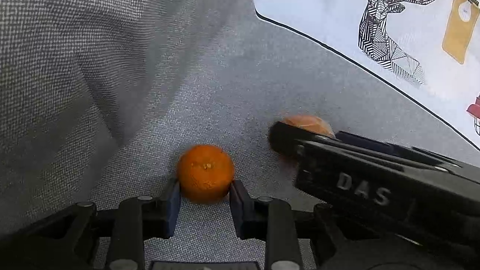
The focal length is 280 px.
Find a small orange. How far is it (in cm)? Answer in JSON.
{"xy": [205, 169], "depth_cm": 14.3}
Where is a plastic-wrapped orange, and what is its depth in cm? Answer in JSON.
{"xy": [311, 124], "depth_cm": 18.7}
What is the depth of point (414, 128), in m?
0.251
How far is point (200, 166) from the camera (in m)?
0.143
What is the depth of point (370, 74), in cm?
27.8
